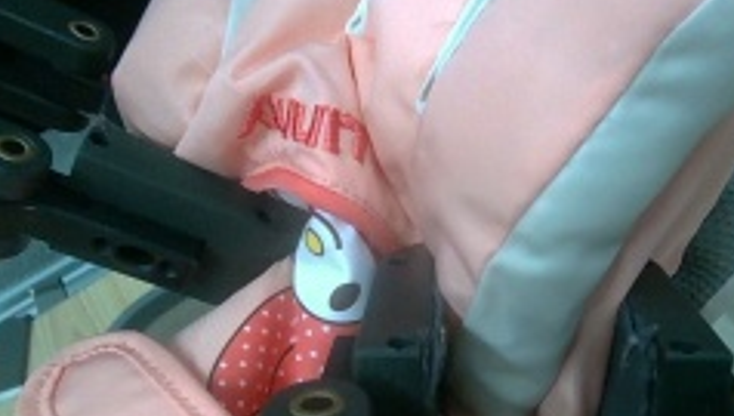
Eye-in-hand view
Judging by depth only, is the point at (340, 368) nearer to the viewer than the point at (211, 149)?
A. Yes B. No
A
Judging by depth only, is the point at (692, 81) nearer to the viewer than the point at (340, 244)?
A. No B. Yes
B
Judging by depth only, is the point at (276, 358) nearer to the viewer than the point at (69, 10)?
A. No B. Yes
B
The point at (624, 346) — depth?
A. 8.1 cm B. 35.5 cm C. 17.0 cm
A
